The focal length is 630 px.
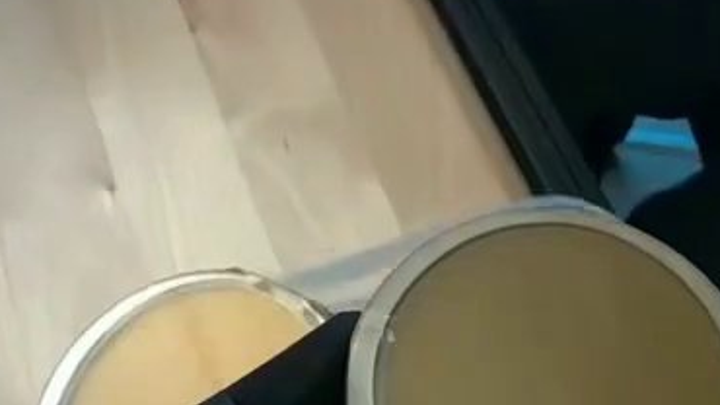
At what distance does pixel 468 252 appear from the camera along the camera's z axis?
0.093 meters

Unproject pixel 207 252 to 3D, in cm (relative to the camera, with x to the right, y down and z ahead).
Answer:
(-5.5, 1.9, 24.5)

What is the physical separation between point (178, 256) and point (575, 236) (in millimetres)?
185

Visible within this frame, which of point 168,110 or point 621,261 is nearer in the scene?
point 621,261

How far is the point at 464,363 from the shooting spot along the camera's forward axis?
84 mm

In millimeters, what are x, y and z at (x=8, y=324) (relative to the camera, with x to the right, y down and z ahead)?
(-125, 44, 247)

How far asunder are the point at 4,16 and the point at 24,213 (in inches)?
3.51

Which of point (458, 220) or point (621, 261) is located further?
point (458, 220)

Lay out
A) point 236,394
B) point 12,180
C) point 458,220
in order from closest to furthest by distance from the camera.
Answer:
point 236,394 → point 458,220 → point 12,180

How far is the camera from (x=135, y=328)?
117mm

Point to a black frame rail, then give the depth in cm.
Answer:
(469,43), 25.5 cm

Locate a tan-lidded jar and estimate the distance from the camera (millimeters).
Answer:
(555, 388), 81 millimeters

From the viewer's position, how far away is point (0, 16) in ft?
0.959

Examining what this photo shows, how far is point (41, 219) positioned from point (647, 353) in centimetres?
23.8

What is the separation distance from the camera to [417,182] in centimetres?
24.3

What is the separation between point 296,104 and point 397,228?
2.60 inches

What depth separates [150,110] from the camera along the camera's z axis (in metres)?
0.268

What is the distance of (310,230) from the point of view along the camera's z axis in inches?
9.54

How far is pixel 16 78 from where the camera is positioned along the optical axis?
0.281 meters
